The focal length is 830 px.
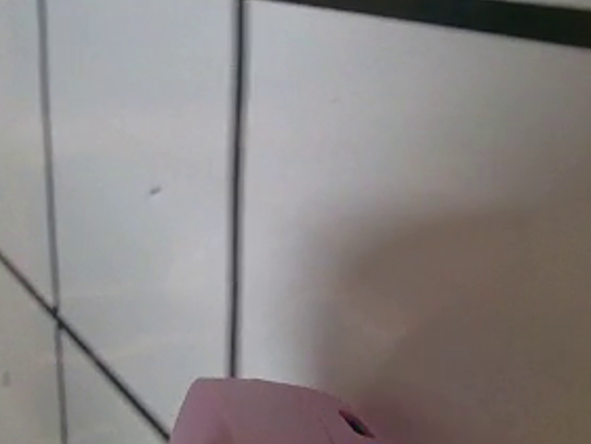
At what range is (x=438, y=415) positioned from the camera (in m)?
0.109

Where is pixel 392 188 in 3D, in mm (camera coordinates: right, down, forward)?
(13, -4, 110)

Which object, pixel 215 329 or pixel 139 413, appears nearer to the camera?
pixel 215 329

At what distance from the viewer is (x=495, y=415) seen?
0.100 m

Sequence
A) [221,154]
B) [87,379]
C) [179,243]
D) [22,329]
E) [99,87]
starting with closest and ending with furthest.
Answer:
[221,154], [179,243], [99,87], [87,379], [22,329]

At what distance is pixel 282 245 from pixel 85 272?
0.322ft

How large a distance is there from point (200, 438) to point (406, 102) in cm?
4.9

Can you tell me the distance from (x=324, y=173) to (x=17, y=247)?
173 millimetres

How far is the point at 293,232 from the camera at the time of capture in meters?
0.132

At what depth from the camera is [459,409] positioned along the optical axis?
106 millimetres

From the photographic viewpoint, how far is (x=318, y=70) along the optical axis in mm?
120

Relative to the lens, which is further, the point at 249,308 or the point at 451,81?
the point at 249,308

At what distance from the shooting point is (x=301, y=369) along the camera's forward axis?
0.136 m

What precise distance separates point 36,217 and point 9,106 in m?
0.036

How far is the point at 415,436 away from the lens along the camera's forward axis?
0.114 meters

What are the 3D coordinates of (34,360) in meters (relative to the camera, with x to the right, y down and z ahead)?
(-0.085, 0.045, 0.271)

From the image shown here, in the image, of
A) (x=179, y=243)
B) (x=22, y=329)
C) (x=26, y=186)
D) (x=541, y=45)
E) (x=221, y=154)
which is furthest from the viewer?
(x=22, y=329)

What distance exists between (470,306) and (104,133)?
0.116 m

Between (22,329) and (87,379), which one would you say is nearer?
(87,379)

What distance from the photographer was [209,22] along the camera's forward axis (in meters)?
0.144

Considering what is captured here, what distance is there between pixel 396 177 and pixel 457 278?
0.016 m

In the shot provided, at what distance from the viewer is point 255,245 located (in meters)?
0.142

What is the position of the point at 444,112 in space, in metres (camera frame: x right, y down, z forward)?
(0.018, -0.013, 0.100)
